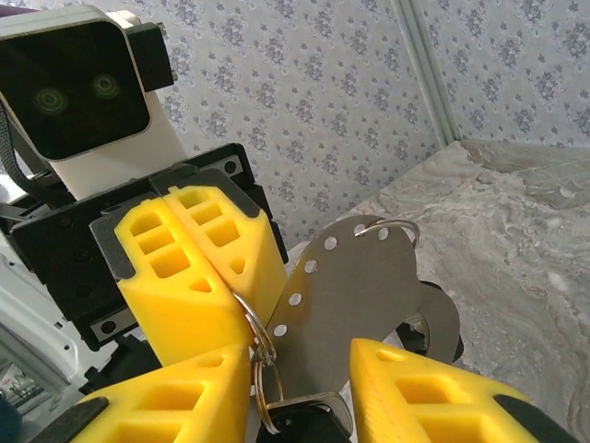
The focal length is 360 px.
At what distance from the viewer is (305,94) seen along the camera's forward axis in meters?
0.751

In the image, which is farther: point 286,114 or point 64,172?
point 286,114

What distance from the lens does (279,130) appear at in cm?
75.3

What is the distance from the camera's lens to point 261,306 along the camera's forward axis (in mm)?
102

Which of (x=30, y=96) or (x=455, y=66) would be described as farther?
(x=455, y=66)

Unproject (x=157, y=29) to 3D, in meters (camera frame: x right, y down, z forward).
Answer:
(-0.052, -0.072, 0.133)

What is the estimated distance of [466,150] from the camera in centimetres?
76.2

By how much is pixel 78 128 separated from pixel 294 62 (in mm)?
666

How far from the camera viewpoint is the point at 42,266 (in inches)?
5.35

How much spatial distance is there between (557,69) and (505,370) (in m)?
0.501

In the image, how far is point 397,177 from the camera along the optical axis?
0.873m

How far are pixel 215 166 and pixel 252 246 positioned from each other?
78mm

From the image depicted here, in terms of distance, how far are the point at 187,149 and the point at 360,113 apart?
0.384m

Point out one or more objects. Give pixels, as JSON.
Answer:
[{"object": "perforated metal tag", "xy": [354, 286]}, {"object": "keyring", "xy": [253, 325]}]

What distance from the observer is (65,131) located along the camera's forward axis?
13.0 cm

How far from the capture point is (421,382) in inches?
2.81

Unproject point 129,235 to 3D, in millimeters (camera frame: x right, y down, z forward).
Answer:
(-55, 5, 118)
